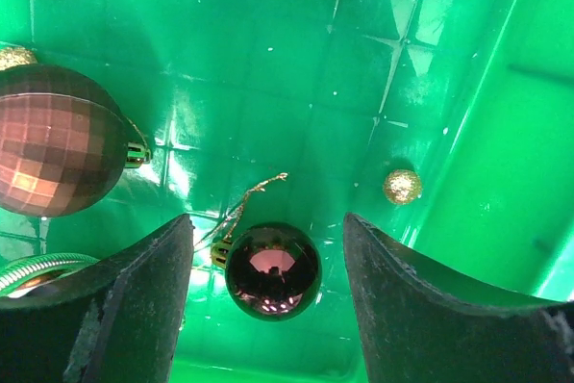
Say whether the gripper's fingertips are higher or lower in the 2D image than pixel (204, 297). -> The gripper's fingertips are higher in the 2D image.
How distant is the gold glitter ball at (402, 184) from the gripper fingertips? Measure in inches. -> About 2.2 in.
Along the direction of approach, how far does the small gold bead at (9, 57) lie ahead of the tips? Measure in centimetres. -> Roughly 3.2 cm.
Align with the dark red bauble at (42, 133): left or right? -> For the dark red bauble at (42, 133), it's left.
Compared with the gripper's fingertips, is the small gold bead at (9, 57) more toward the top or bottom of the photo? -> The small gold bead at (9, 57) is closer to the top edge than the gripper's fingertips.
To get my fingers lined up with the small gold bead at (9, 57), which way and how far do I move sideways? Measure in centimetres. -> Something like 8.7 cm to the left.
